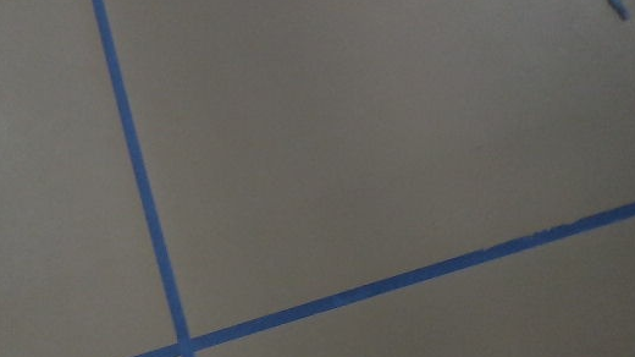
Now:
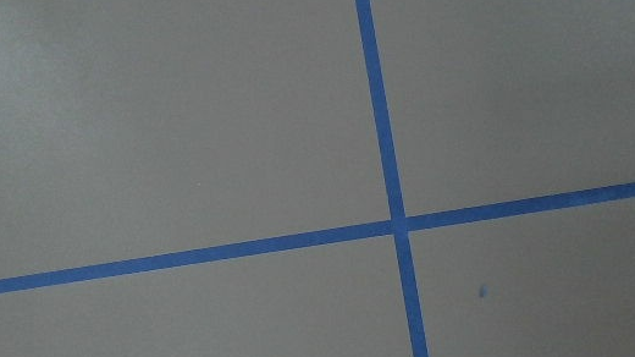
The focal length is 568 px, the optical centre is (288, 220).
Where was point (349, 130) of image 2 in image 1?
[134, 266]
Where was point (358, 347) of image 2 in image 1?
out of view
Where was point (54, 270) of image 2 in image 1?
out of view
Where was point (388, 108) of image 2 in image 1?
[167, 242]
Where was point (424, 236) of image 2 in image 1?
[208, 354]
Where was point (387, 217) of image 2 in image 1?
[174, 340]
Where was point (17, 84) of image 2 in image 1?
out of view
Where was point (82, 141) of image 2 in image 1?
out of view
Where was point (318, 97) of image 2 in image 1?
[105, 241]
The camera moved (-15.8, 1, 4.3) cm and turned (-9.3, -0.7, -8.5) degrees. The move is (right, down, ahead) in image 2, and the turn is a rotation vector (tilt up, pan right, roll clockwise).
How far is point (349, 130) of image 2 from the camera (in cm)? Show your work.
Same point in image 1: (134, 266)
Lens distortion: small
Corrected for the turn = (134, 266) rotated by (9.3, 0.7, 8.5) degrees = (143, 151)
Shift in x = 143 - 349 = -206 px
Pixels from centre = 143 - 288 = -145 px
Depth = (focal length · move right - pixels from centre · move ahead) / shift = (568 · (-15.8) - (-145) · 4.3) / (-206) = (-8974.4 - (-623.5)) / (-206) = -8350.9 / (-206) = 40.5 cm
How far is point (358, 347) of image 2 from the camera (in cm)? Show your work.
Same point in image 1: out of view, so can't triangulate
Depth ≈ 39.5 cm
